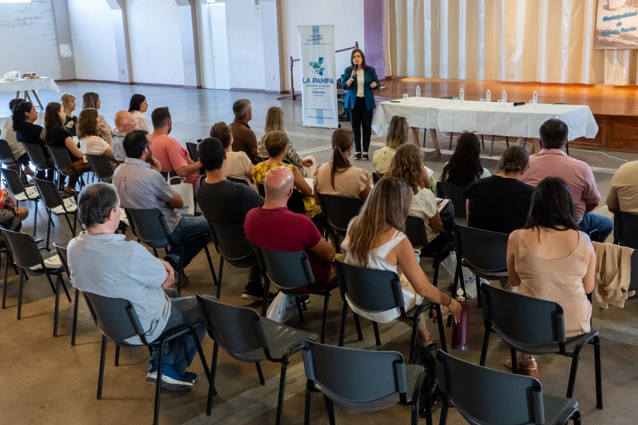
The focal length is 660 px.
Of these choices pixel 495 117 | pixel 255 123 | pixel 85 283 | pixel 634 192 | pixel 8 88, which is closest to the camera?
pixel 85 283

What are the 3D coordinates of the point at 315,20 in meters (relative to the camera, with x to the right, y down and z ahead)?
(-0.08, -4.50, 15.62)

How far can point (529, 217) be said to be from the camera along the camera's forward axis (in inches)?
122

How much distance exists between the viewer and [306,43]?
10954mm

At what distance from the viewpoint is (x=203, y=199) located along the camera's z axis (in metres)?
4.40

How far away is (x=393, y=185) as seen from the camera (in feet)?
10.6

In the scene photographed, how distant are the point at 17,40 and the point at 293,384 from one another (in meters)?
21.3

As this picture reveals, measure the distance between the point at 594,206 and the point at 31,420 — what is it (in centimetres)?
368

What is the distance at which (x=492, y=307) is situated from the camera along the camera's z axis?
124 inches

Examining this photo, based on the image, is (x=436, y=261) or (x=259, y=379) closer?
(x=259, y=379)

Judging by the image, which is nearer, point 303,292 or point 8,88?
point 303,292

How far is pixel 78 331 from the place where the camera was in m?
4.37

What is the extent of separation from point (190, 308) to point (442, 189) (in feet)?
7.30

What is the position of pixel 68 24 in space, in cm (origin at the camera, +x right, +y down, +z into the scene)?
(-851, -639, 2276)

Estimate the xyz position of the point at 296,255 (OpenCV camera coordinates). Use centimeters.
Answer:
(-12, 23, 360)

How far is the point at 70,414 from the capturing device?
3415 mm

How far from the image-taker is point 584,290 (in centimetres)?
310

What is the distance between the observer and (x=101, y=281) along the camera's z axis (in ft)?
10.4

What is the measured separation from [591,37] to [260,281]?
954 cm

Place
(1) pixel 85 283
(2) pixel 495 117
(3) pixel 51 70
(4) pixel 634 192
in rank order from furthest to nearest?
(3) pixel 51 70, (2) pixel 495 117, (4) pixel 634 192, (1) pixel 85 283

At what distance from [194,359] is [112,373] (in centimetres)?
46

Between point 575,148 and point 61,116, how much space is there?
6.75m

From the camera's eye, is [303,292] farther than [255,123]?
No
